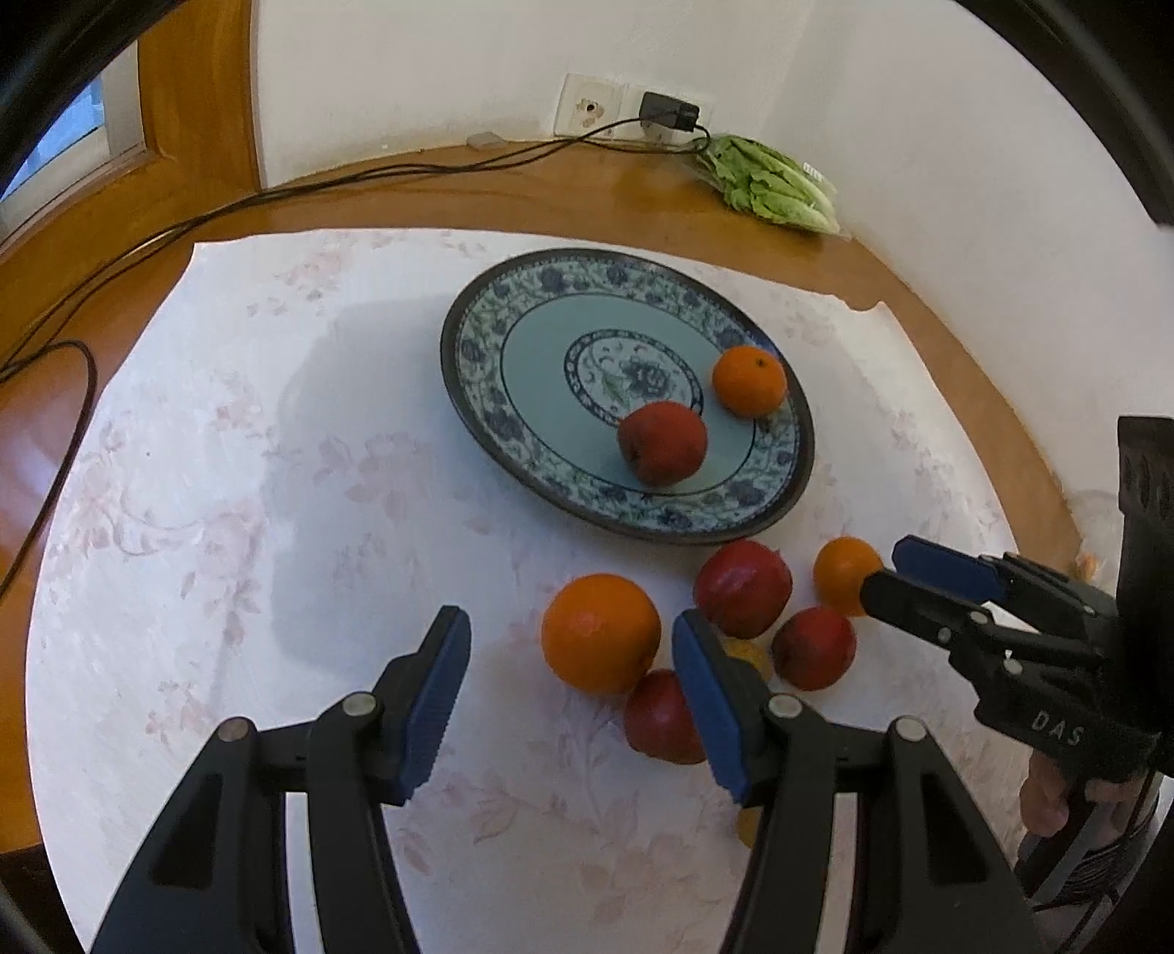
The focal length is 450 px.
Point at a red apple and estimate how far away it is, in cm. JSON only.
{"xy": [662, 442], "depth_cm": 15.2}
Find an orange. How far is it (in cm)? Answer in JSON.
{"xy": [749, 380], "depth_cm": 18.3}
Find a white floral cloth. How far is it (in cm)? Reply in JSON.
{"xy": [221, 514], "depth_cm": 13.1}
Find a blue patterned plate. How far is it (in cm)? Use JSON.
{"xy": [507, 412], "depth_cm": 17.1}
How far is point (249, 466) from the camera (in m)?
0.143
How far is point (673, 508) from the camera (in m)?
0.166
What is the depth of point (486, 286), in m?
0.193
